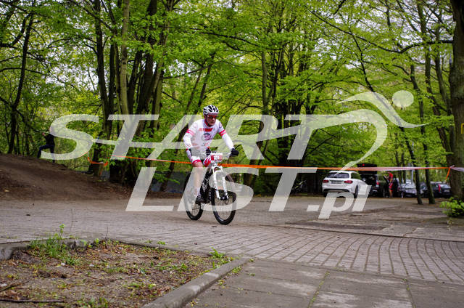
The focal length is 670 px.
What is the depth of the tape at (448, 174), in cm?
1600.0
